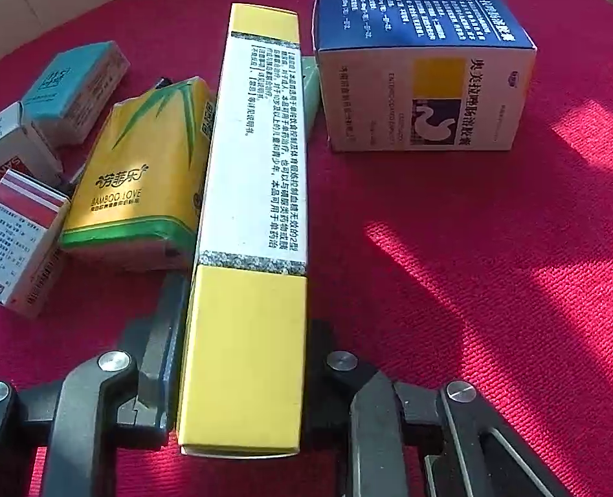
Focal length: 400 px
Where along the depth axis is the point at column 290, row 148, counting from the camera in mm? Tell me briefly.
Close to 86 mm.
Is it more than 180 mm from the camera to the point at column 278, row 24?
No
Judging by depth only, is the point at column 502, row 126 nearer to the viewer than the point at column 2, row 402?
No
I'd like the distance from the camera to the point at column 141, row 366. Use mm. Tell me briefly.
78 mm or so.
What distance separates the point at column 94, row 412 from the camera in mm? Answer in a sentence.
It's about 62 mm away.
Camera distance of the point at column 470, row 0 in mm? Tell me briefly.
Depth: 126 mm.
